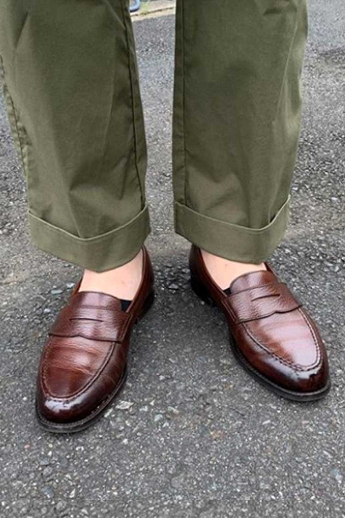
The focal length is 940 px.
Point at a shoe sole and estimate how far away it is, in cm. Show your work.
Location: (102, 406)
Opposite edges: (63, 433), (154, 293)
Apparent size = √((154 - 63)² + (433 - 293)²) = 167 px
Real size ≈ 21.5 cm
Depth = focal length × real size / apparent size = 940 × 21.5 / 167 = 121.0 cm
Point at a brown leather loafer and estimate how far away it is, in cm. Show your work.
Location: (87, 356)
Opposite edges: (48, 429), (145, 249)
Apparent size = √((145 - 48)² + (429 - 249)²) = 204 px
Real size ≈ 27.0 cm
Depth = focal length × real size / apparent size = 940 × 27.0 / 204 = 124.4 cm
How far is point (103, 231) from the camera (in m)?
1.243
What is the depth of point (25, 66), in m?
1.126
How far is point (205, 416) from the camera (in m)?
1.227
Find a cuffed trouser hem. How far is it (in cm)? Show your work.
Location: (93, 247)
Opposite edges: (33, 242), (142, 242)
Apparent size = 142 - 33 = 109 px
Real size ≈ 14.9 cm
Depth = focal length × real size / apparent size = 940 × 14.9 / 109 = 128.5 cm
